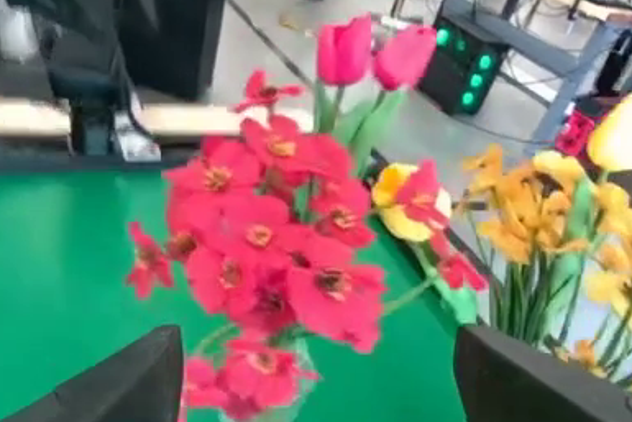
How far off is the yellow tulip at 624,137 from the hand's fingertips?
0.296 metres
